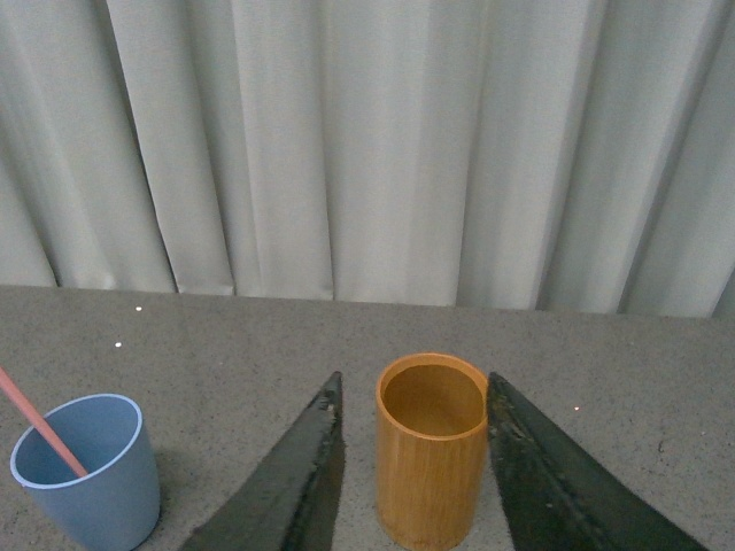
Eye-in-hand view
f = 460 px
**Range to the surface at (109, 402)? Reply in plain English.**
I'd estimate 0.338m.

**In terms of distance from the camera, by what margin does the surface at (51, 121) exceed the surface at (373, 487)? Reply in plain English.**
About 0.144m further away.

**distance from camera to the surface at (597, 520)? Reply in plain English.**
Close to 0.061m.

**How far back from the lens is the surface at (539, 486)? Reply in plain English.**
Close to 0.075m.

